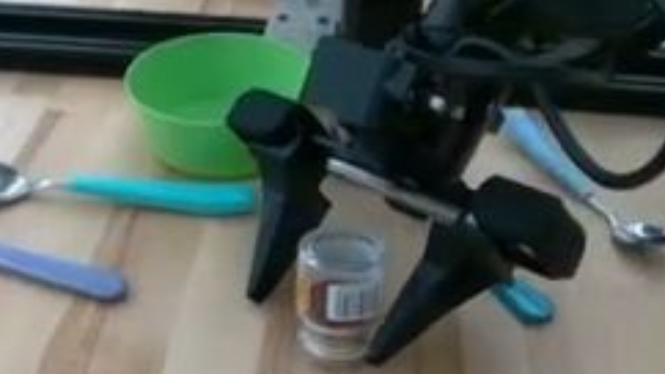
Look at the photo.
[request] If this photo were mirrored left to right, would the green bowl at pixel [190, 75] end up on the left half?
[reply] no
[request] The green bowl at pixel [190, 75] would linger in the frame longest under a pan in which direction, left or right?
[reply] left
